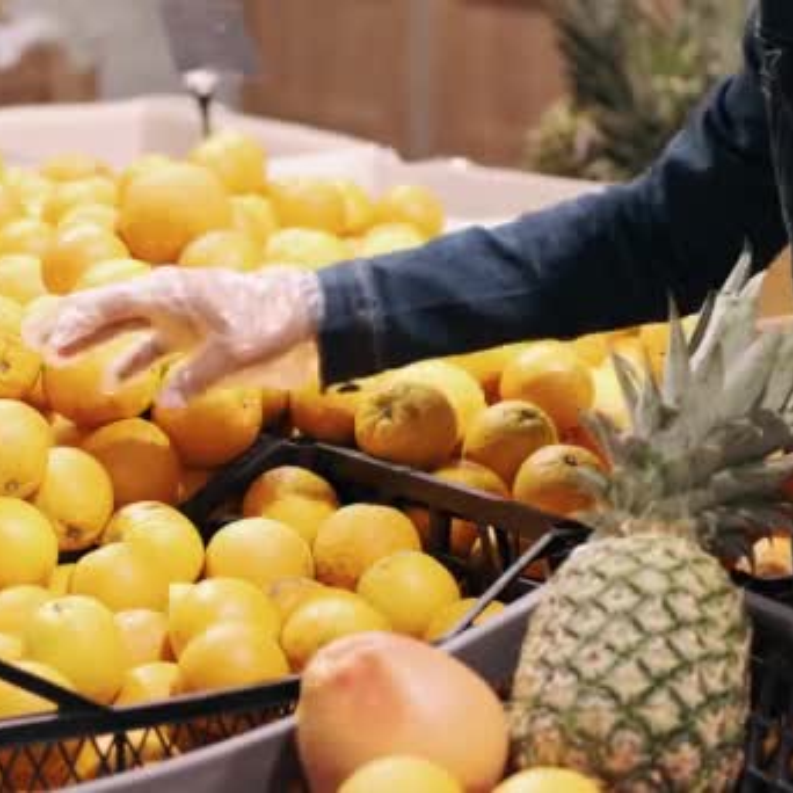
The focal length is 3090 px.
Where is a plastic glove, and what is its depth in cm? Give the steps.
Location: (195, 328)
Opposite edges: (24, 328), (318, 328)
Apparent span = 318 - 24 = 294 px
Physical span ≈ 17.3 cm
Depth = focal length · physical span / apparent span = 3090 · 17.3 / 294 = 181.8 cm
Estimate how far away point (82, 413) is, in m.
1.937
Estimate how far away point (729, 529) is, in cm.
161.1
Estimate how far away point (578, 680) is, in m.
1.522
